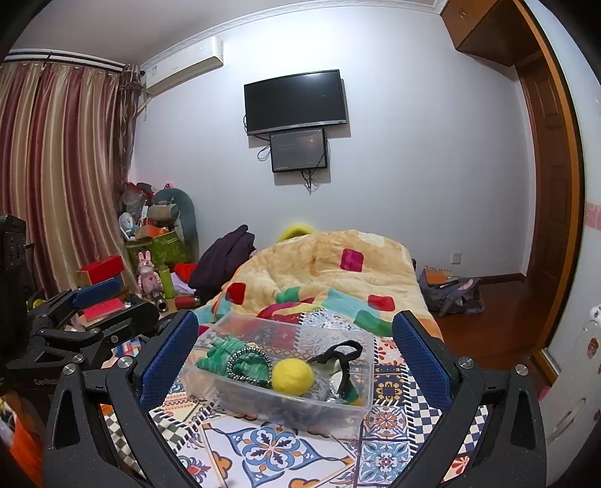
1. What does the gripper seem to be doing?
It seems to be reaching toward a container of small items, perhaps to pick one up or move the container.
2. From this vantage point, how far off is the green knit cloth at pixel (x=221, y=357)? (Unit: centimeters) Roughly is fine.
About 27cm
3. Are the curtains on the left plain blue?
No, the curtains are striped in reddish and beige tones.
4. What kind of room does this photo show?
It shows a bedroom with a bed, curtains and a wooden door.
